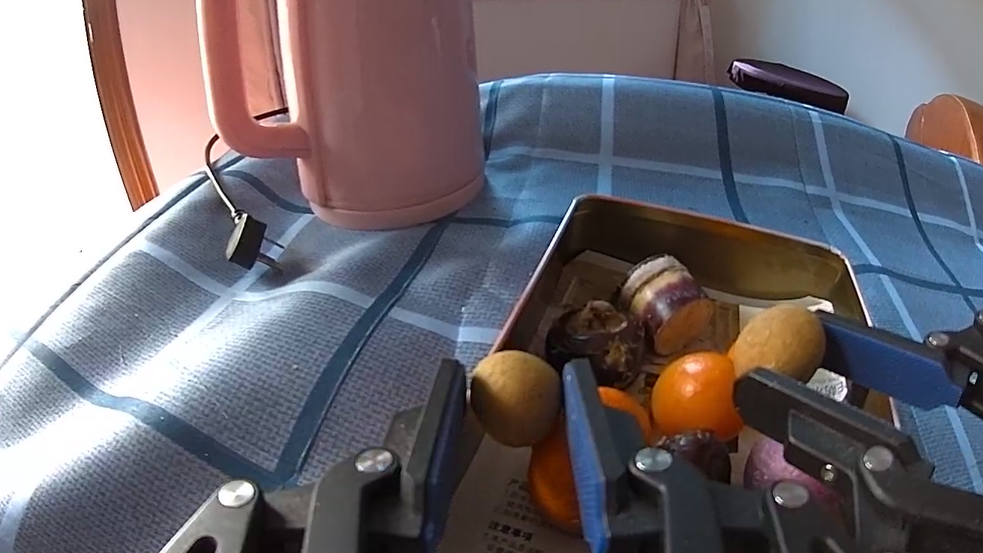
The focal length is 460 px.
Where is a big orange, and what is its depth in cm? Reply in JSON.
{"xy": [693, 389], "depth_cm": 14.8}
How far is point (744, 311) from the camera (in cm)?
22.4
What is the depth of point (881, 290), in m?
0.233
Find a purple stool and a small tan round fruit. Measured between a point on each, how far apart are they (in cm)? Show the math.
Purple stool: pixel (751, 75), depth: about 171.4 cm
Small tan round fruit: pixel (514, 386), depth: about 11.4 cm
Difference in the image plane: about 135.5 cm
Depth difference = 171.4 - 11.4 = 160.0 cm
Straight-line distance = sqrt(difference in the image plane^2 + depth difference^2) = sqrt(135.5^2 + 160.0^2) = 209.7 cm
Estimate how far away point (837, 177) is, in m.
0.334
